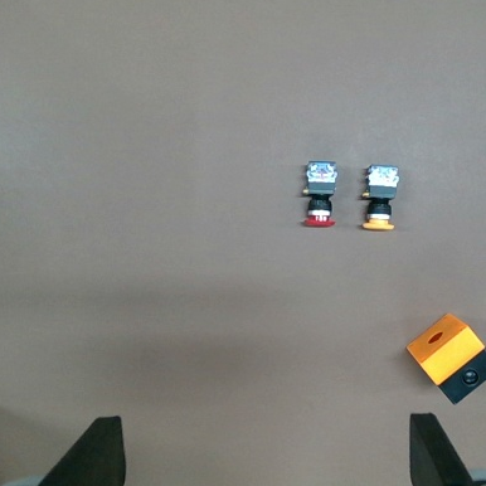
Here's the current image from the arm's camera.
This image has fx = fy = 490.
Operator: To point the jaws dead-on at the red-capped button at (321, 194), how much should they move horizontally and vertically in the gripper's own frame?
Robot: Right by 1.7 inches / up by 2.8 inches
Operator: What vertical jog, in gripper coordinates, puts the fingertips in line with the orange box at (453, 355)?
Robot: Down by 4.3 inches
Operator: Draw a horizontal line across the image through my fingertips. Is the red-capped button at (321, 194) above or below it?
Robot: Above
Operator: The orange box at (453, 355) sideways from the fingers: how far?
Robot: Right by 7.5 inches
